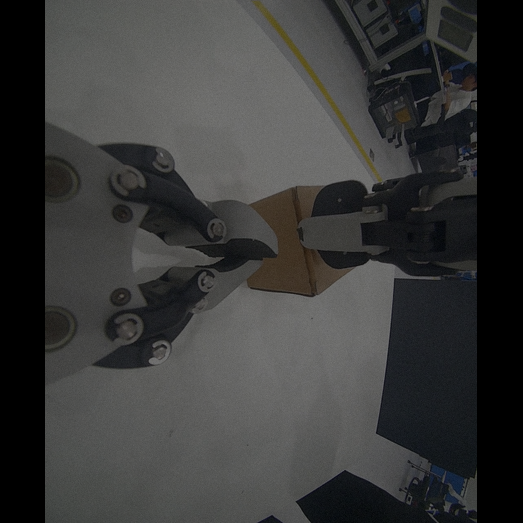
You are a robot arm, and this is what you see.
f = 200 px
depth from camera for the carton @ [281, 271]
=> The carton @ [281, 271] sits about 172 mm away.
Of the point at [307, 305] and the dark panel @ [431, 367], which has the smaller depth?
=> Closer: the point at [307, 305]
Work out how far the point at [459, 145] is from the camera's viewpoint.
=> It's about 3017 mm away.
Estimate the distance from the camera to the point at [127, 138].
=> 144 mm.
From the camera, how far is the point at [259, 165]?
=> Roughly 231 mm.
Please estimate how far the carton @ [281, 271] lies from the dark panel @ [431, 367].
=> I'd say 1024 mm.
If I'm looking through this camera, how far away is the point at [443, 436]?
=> About 643 mm from the camera.
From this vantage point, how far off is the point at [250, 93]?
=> It's about 225 mm away.
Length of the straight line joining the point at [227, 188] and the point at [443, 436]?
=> Estimated: 1155 mm.
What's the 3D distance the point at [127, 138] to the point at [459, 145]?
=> Just about 4875 mm.
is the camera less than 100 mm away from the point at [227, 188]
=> no
